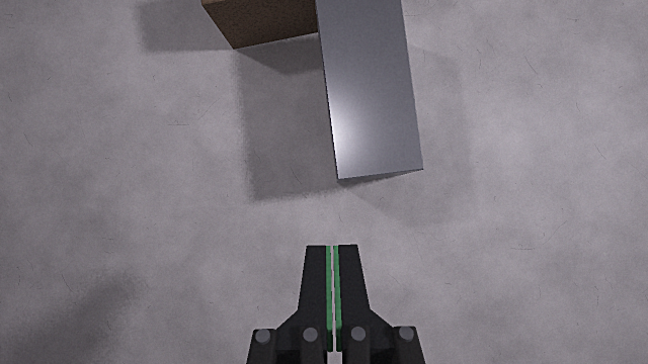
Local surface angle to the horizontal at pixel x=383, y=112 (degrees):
0
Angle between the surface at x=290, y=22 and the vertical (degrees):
0
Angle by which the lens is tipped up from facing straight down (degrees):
2
